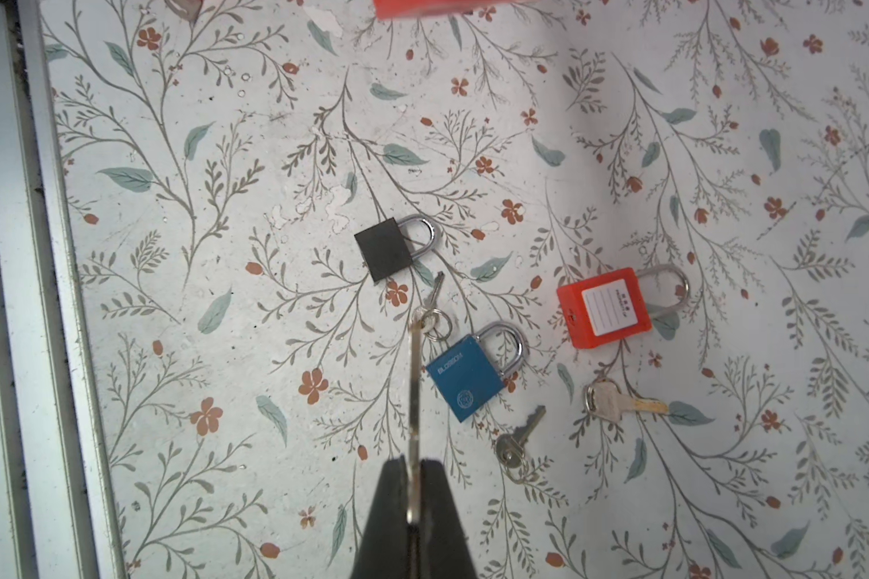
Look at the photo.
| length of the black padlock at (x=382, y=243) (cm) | 5 |
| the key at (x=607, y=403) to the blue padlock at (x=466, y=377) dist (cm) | 9 |
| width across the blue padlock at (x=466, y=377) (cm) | 4 |
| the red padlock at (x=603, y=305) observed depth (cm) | 24 |
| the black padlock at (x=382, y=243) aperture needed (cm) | 3 |
